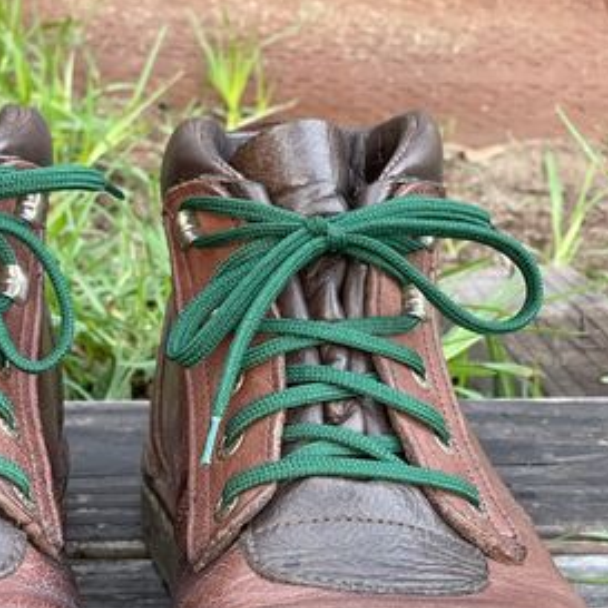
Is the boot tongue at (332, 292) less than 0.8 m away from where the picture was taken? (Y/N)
Y
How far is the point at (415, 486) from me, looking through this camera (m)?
The depth is 0.56 m.
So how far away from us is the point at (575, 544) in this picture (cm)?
It's 70 cm away.
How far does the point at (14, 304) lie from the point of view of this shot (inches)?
24 in, roughly.
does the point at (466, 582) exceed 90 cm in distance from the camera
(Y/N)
N
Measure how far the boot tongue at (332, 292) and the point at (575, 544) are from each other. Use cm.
They're about 16 cm apart.
